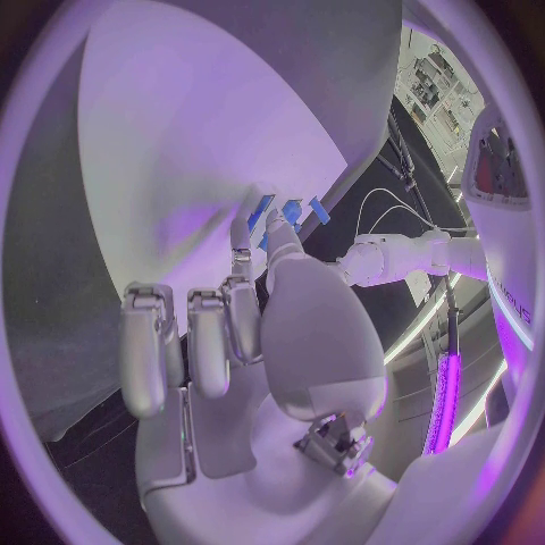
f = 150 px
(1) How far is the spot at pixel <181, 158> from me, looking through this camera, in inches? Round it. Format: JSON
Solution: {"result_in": 2}
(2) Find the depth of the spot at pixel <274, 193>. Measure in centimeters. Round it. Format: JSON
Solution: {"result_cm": 13}
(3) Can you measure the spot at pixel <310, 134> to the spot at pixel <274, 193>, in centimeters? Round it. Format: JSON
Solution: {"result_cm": 6}
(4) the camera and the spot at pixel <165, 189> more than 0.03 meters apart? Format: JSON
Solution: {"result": true}
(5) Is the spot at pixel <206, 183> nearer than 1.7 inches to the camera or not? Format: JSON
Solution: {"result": false}
